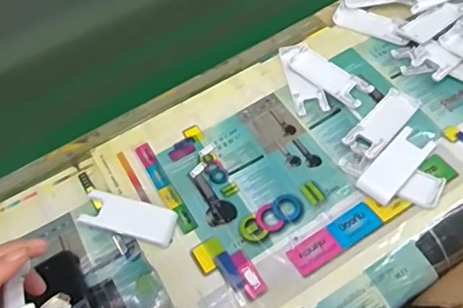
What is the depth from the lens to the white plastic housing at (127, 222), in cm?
50.9
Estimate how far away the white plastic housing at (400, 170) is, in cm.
52.1
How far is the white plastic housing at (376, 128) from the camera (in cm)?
55.3
